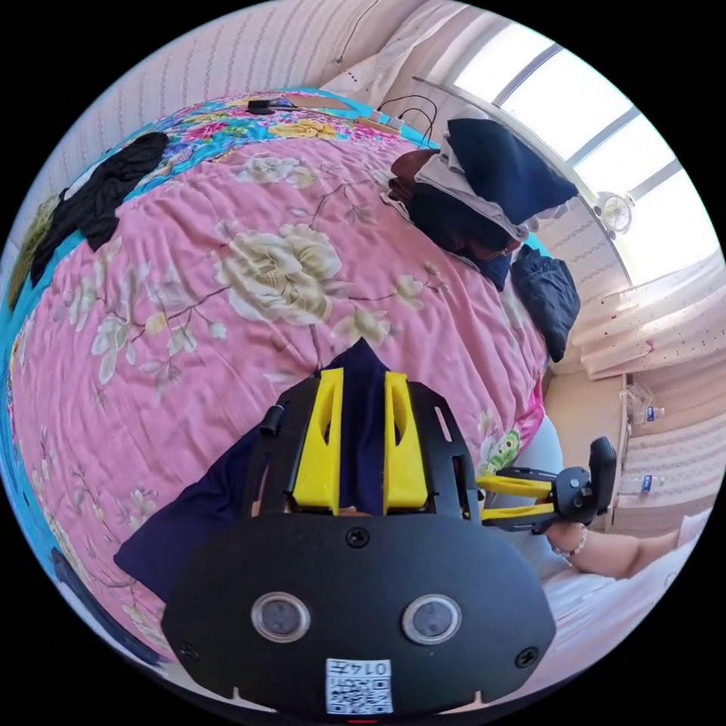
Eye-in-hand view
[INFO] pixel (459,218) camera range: 12.7 inches
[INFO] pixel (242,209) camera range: 10.0 inches
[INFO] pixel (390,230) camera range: 13.3 inches
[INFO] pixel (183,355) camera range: 8.0 inches
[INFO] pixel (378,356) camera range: 10.6 inches
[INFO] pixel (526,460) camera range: 13.7 inches
